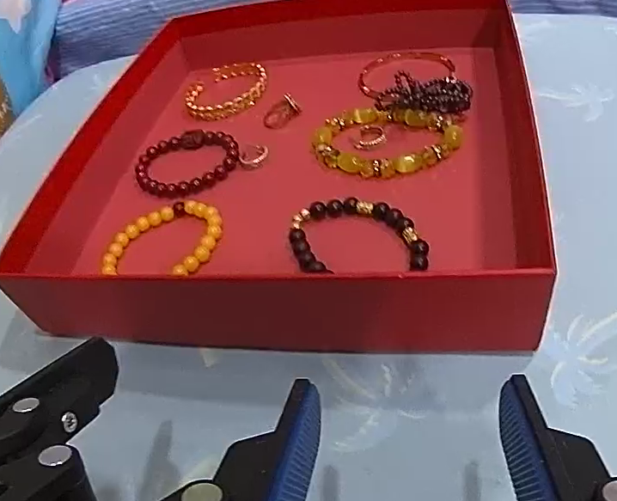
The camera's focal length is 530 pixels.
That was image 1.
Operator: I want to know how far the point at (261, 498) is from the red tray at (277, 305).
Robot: 4 inches
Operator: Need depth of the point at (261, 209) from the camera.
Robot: 11 inches
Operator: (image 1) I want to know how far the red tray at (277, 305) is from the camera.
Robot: 7 inches
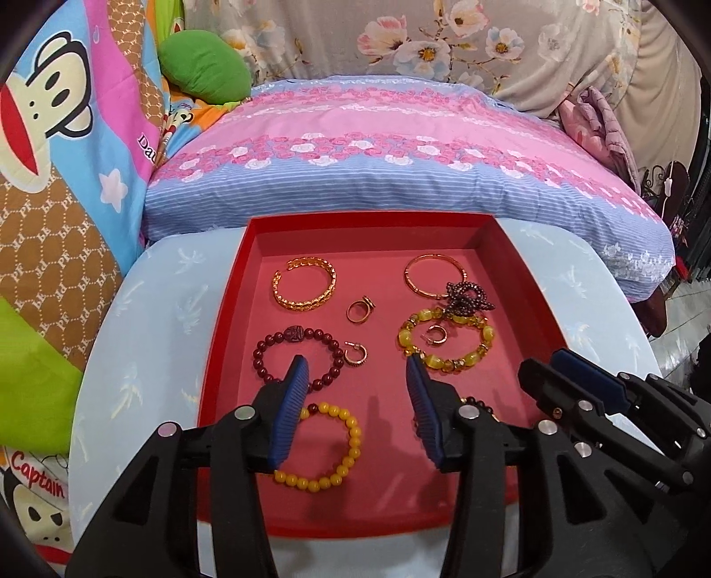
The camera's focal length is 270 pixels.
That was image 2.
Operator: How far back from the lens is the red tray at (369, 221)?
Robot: 10 inches
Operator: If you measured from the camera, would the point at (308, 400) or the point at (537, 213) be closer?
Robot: the point at (308, 400)
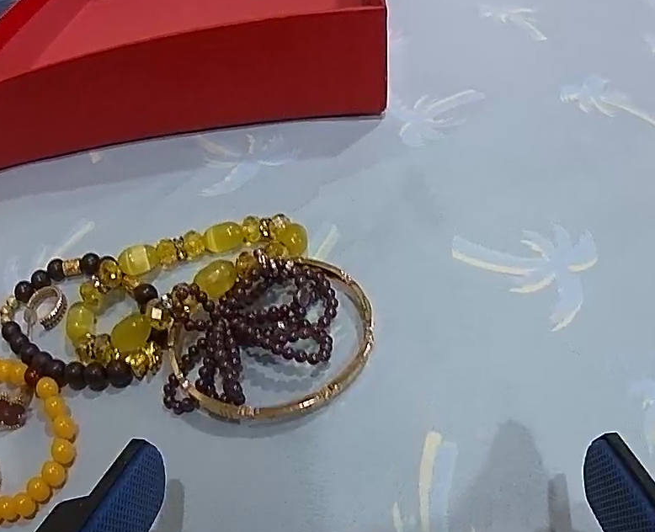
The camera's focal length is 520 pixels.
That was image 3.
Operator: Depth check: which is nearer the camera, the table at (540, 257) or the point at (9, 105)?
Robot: the table at (540, 257)
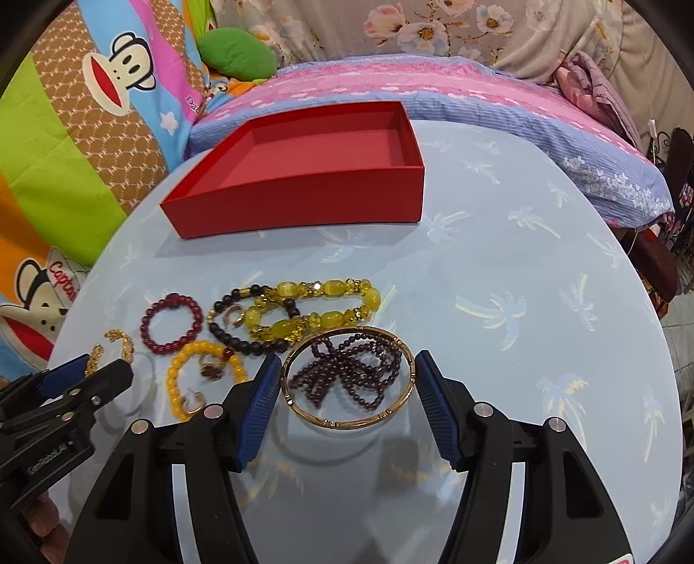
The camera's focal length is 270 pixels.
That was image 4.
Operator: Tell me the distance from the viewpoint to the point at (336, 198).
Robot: 8 inches
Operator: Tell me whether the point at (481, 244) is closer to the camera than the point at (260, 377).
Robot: no
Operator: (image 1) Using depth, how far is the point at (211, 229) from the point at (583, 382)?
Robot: 7 inches
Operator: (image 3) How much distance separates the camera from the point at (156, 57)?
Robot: 8 inches
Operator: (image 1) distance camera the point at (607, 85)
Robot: 11 inches
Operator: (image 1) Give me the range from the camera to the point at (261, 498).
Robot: 3 inches
